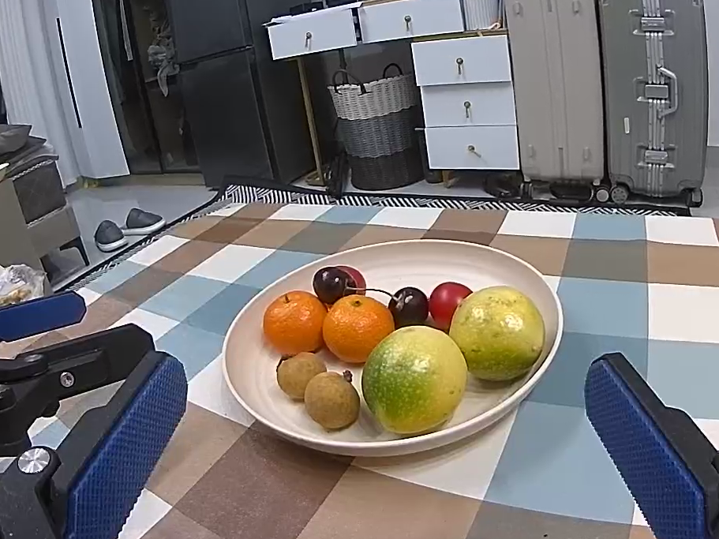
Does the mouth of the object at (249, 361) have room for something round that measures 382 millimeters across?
No.

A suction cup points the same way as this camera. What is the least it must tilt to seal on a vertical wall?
27°.

